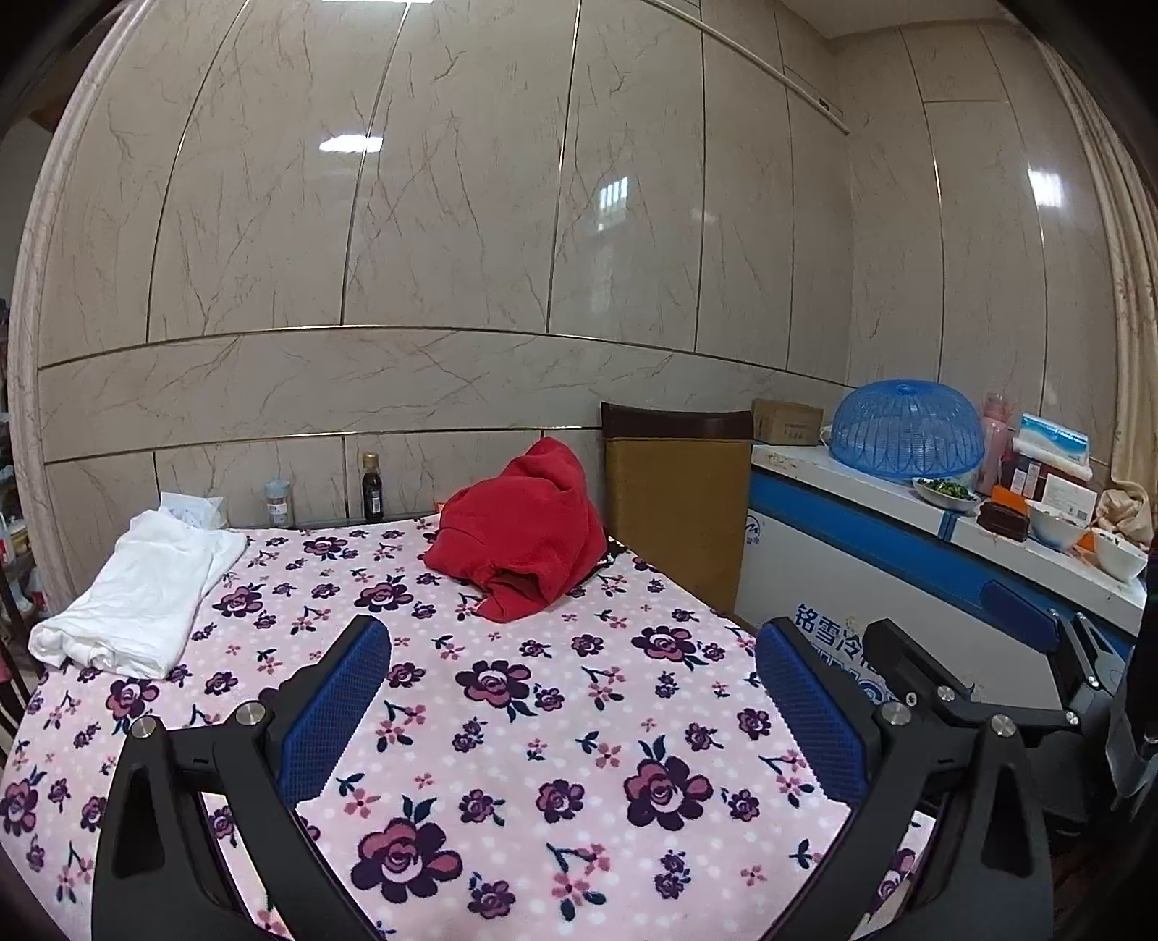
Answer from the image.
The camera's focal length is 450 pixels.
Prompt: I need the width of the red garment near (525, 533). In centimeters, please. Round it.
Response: 21

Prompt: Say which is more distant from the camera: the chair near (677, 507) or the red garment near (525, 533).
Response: chair

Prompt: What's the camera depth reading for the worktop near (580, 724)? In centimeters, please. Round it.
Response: 36

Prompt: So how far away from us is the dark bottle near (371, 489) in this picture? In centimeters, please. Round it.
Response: 76

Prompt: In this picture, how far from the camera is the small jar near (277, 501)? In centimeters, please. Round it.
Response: 67

